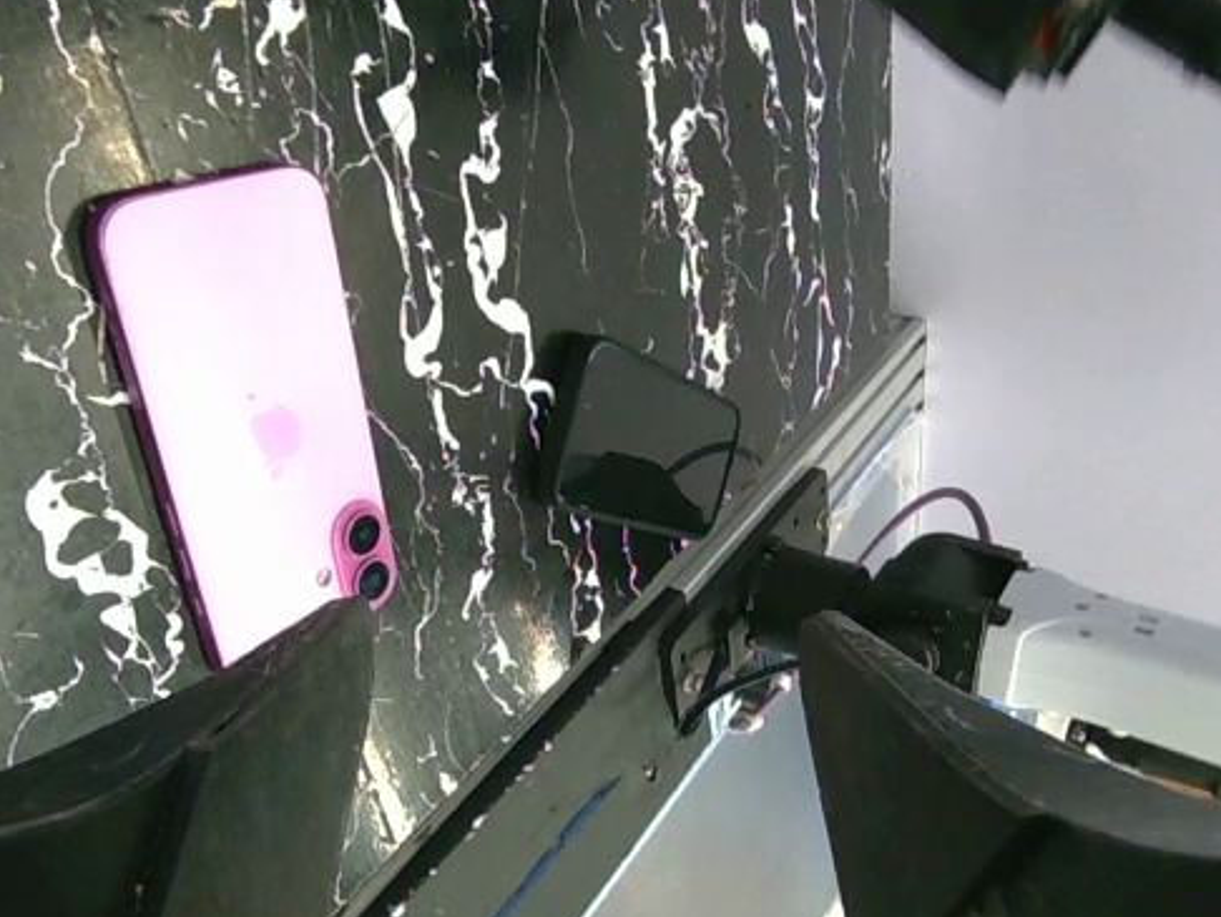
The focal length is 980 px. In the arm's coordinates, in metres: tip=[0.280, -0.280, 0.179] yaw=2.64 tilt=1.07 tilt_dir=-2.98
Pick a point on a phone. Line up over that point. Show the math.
Phone: pixel (217, 277)
Spot straight below the gripper: (37, 459)
Offset right in the image ≈ 0.049 m
Offset up in the image ≈ 0.042 m
Image right, in the arm's axes = (cos(yaw), sin(yaw)) = (cos(2.64), sin(2.64)) = (-0.877, 0.481)
Image up, in the arm's axes = (-sin(yaw), cos(yaw)) = (-0.481, -0.877)
Move = offset right × image right + offset up × image up = 0.049 × (-0.877, 0.481) + 0.042 × (-0.481, -0.877) = (-0.063, -0.013) m
New position = tip + move = (0.280, -0.280) + (-0.063, -0.013) = (0.217, -0.293) m
Distance to move = √((-0.063)² + (-0.013)²) = 0.064 m
Lined up before moving (within 0.02 m)? 0.064 ≥ 0.02, so no
